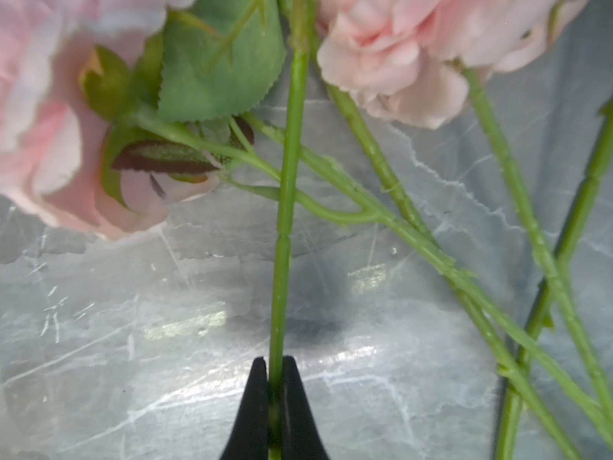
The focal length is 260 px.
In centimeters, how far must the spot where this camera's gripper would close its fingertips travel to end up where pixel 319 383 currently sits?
3.1

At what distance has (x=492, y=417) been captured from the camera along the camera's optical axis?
0.407 ft

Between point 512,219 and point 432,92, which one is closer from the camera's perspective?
point 432,92

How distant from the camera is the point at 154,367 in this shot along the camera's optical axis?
0.110 meters

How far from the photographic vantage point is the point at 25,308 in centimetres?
10.1

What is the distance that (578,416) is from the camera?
12.7 cm

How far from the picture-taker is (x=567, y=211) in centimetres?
11.3

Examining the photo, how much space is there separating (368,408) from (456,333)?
0.049 m

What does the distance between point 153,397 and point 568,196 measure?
190 millimetres

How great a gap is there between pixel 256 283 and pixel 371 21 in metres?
0.089

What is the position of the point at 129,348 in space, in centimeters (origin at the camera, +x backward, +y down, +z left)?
(-10.8, 4.9, 7.9)

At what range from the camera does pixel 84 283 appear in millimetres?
102

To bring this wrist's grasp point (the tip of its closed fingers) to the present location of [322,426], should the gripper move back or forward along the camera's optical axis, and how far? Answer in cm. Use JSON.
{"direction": "forward", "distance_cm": 2.4}

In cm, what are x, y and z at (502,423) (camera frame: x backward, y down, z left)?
(-12.4, 7.7, -8.3)

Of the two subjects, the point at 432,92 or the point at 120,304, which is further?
the point at 120,304

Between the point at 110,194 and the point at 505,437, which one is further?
the point at 505,437

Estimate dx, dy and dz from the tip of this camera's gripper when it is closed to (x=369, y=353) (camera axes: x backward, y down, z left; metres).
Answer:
(-0.021, 0.002, -0.038)

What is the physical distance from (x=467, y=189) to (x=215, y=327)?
0.115 meters

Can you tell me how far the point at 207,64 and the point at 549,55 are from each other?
4.81 inches

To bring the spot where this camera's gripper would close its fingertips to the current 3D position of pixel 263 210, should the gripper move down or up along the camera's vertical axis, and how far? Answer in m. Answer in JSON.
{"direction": "up", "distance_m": 0.055}

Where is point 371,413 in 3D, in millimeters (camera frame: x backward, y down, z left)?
(-120, 76, -28)

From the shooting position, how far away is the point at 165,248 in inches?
4.04

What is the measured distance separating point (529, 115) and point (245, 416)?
0.137 metres

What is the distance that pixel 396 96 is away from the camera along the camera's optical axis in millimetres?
81

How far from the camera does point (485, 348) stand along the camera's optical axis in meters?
0.119
